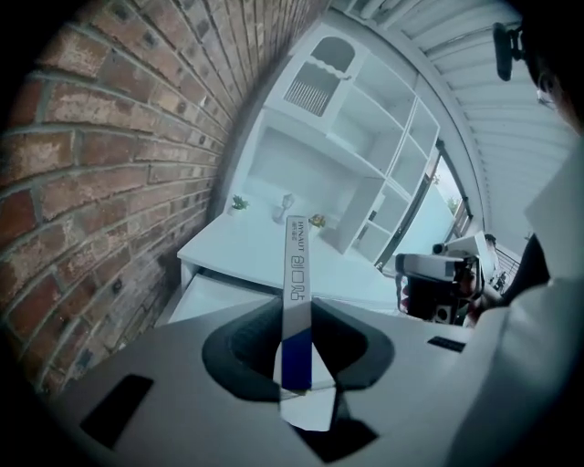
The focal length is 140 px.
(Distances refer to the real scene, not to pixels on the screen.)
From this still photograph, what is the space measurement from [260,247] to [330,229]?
2.104 ft

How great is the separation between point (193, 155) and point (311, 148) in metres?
0.676

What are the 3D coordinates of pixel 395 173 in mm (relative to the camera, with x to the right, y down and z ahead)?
(774, -446, 858)

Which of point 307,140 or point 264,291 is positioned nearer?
point 264,291

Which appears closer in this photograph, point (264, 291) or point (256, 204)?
point (264, 291)

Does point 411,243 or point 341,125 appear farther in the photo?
point 411,243

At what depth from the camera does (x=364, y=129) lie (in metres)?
0.737

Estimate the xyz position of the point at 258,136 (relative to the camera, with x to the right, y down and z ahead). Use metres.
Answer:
(-0.176, -0.489, 0.606)

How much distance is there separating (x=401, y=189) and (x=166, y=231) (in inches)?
44.93

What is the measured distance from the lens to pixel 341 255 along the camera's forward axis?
0.790m

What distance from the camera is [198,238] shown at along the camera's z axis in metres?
0.369

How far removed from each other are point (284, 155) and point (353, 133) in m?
0.486

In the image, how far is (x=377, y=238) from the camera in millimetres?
888

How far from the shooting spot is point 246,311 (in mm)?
81

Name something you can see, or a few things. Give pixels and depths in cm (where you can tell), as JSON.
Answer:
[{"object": "slim box", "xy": [296, 274], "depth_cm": 10.8}, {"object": "brick wall", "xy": [100, 165]}, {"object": "drawer", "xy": [218, 300], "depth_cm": 41.9}]

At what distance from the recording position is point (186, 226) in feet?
1.694

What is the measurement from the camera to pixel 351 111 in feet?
2.078

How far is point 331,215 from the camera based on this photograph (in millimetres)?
1017
